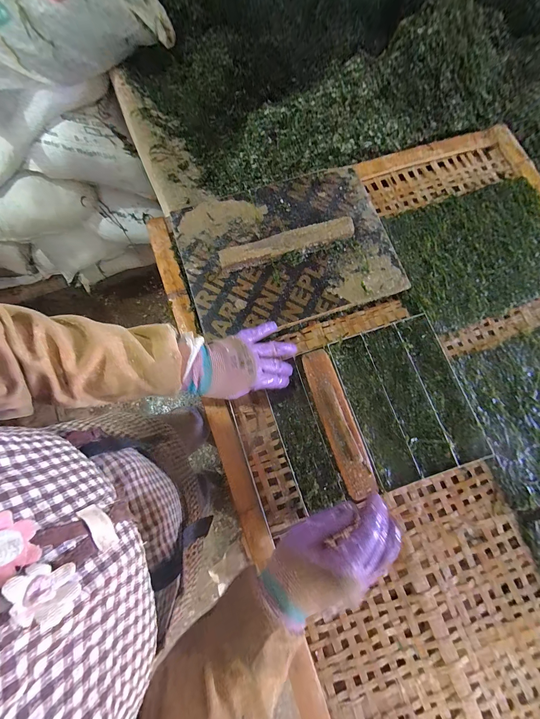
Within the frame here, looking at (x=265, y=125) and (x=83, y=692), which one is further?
(x=265, y=125)

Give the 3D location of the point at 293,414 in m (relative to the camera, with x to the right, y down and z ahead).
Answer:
(0.038, 0.088, 0.433)

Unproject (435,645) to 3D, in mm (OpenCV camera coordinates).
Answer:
(236, 408, 385)

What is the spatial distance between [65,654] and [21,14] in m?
1.178

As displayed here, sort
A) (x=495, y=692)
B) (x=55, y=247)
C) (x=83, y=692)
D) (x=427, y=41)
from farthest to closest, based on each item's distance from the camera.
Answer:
(x=55, y=247) → (x=427, y=41) → (x=495, y=692) → (x=83, y=692)

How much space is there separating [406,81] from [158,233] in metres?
0.595

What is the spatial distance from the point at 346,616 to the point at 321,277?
20.60 inches

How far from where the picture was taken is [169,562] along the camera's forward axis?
32.6 centimetres

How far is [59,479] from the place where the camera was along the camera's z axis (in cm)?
21.1

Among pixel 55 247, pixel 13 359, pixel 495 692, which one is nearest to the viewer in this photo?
pixel 13 359

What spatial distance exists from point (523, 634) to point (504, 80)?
42.97 inches

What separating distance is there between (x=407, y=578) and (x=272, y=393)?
0.335 meters

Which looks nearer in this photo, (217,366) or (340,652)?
(217,366)

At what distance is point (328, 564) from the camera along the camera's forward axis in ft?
0.800

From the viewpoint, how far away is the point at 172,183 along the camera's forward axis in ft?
2.160

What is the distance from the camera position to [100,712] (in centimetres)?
16.5

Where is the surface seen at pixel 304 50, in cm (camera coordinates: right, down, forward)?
(10.0, -89.2, 77.8)

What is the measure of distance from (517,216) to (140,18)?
101.4cm

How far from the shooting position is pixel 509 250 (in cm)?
51.2

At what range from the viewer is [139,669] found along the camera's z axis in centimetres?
20.6

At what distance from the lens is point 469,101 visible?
0.589 m

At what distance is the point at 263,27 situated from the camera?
747 mm

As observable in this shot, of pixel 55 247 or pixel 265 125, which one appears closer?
pixel 265 125
